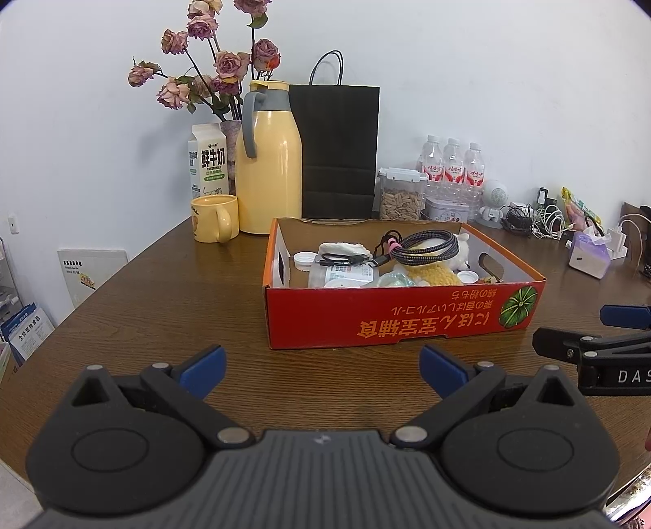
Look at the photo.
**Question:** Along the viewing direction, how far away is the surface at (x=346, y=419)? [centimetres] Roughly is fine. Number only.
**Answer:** 22

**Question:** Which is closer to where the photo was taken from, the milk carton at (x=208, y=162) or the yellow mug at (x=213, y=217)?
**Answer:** yellow mug

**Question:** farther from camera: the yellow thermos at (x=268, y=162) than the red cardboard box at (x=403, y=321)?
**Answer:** Yes.

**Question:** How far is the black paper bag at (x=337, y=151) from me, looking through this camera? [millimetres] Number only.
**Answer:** 666

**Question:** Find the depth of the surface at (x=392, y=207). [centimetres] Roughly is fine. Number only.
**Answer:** 70

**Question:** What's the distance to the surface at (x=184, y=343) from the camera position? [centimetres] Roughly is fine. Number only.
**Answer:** 30

